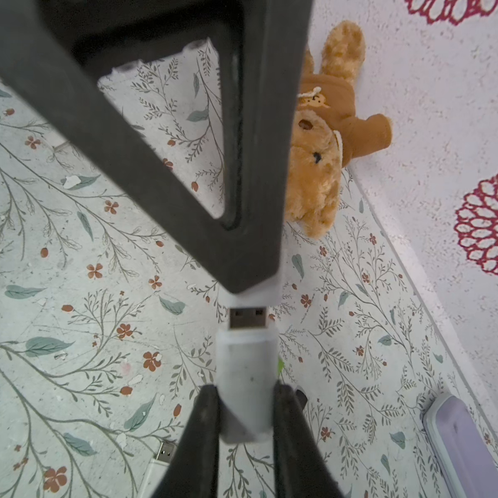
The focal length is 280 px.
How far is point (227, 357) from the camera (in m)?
0.09
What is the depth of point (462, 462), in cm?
37.4
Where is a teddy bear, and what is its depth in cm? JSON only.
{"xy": [333, 137], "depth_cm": 33.4}
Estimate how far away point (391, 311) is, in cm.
45.5
